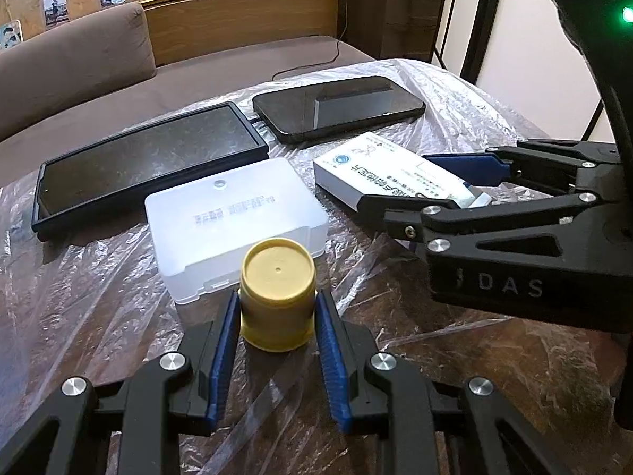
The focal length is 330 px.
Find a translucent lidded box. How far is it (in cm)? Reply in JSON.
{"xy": [234, 227], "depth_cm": 13.6}
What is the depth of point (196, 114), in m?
0.216
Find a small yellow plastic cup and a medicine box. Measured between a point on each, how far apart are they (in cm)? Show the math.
Small yellow plastic cup: at (277, 303), depth ≈ 10.0 cm
Medicine box: at (376, 171), depth ≈ 16.9 cm
Difference in the image plane ≈ 7.6 cm
Depth difference = 16.9 − 10.0 = 6.9 cm
Total distance = √(difference in the image plane² + depth difference²) = √(7.6² + 6.9²) = 10.3 cm
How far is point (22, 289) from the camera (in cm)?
13.9
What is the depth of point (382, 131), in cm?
22.5
